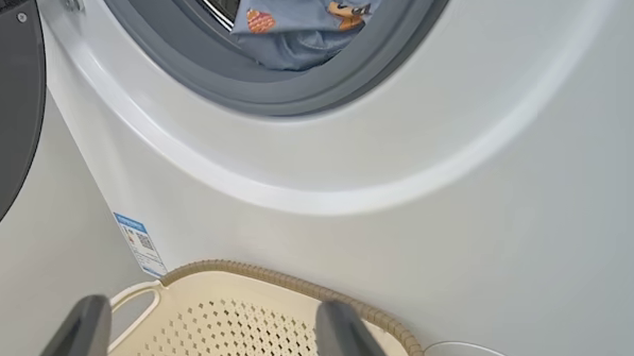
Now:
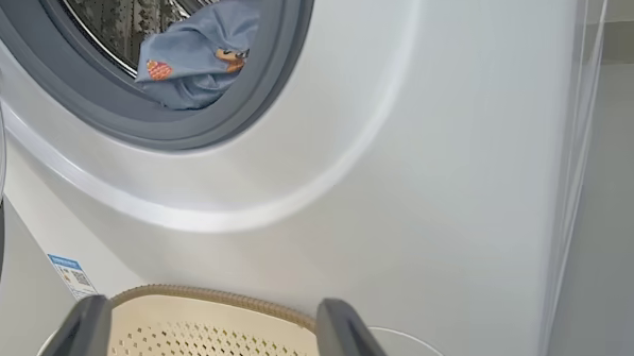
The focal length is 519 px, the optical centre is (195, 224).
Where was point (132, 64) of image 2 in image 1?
[227, 13]
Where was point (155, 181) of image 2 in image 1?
[239, 148]
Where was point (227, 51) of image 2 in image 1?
[342, 5]
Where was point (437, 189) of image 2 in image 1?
[597, 198]
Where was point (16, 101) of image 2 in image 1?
[96, 44]
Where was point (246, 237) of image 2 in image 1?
[337, 223]
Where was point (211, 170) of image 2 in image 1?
[306, 143]
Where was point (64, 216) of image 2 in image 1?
[135, 174]
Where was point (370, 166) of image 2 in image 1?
[512, 159]
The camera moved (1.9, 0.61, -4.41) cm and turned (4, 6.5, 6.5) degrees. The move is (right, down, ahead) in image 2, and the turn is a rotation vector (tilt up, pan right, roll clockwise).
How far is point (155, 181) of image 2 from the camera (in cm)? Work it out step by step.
Same point in image 1: (239, 148)
Lens distortion: small
Without the rotation = (239, 148) rotated by (-4, -6.5, -6.5) degrees = (173, 184)
Shift in x = 173 − 155 = 18 px
Pixels from centre = 173 − 195 = -22 px
Depth = (focal length × move right − pixels from centre × move ahead) ÷ shift = (519 × 1.9 − (-22) × (-4.41)) ÷ 18 = (986.1 − 97.02) ÷ 18 = 889.08 ÷ 18 = 49.4 cm
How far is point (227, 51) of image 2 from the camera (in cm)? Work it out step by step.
Same point in image 1: (342, 5)
Lens distortion: small
Without the rotation = (342, 5) rotated by (-4, -6.5, -6.5) degrees = (255, 40)
Shift in x = 255 − 227 = 28 px
Pixels from centre = 255 − 195 = 60 px
Depth = (focal length × move right − pixels from centre × move ahead) ÷ shift = (519 × 1.9 − 60 × (-4.41)) ÷ 28 = (986.1 − (-264.6)) ÷ 28 = 1250.7 ÷ 28 = 44.7 cm
